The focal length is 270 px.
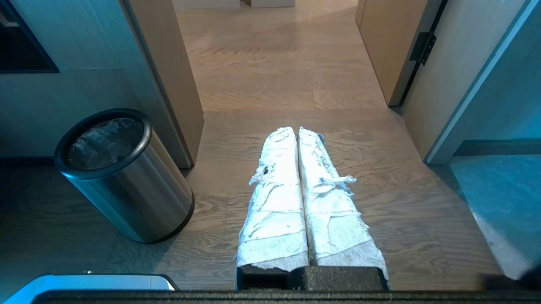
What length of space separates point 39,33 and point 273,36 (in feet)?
3.819

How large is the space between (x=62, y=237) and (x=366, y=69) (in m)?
1.373

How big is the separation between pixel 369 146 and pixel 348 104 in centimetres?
24.4

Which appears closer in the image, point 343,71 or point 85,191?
point 85,191

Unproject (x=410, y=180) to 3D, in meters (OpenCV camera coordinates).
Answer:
(0.459, 0.088, 0.895)

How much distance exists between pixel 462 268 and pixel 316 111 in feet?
2.341

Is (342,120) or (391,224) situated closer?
(391,224)

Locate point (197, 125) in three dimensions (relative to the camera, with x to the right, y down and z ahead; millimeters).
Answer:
(-272, -108, 1004)

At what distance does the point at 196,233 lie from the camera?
2.662ft

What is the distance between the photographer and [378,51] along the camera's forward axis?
1.251 metres

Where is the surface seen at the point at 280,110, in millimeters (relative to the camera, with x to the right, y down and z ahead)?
(40, -183, 1146)

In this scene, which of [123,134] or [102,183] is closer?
[102,183]

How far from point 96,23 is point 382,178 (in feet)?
2.926

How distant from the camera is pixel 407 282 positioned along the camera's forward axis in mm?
702

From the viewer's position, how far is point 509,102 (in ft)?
2.589

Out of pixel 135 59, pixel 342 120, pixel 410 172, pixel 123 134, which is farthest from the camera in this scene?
pixel 342 120

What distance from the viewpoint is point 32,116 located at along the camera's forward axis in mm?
785

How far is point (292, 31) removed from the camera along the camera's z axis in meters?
1.575

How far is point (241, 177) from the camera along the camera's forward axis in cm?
93.5

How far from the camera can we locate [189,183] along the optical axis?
928mm

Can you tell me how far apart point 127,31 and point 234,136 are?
54.7cm

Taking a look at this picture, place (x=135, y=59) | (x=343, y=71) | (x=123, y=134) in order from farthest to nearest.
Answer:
(x=343, y=71)
(x=123, y=134)
(x=135, y=59)

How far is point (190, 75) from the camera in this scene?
3.059 ft
